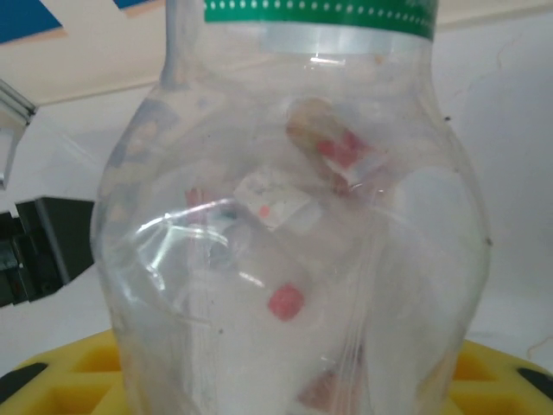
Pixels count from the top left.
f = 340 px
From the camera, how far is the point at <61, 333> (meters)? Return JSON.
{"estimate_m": 0.435}
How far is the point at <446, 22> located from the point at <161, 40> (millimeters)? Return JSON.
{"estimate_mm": 453}
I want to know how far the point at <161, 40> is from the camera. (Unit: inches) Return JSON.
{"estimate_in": 22.8}
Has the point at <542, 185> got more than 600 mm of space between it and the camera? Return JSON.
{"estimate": false}
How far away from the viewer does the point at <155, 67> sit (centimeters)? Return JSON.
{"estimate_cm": 63.1}
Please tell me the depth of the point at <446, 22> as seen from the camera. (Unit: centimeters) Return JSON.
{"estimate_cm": 48.4}
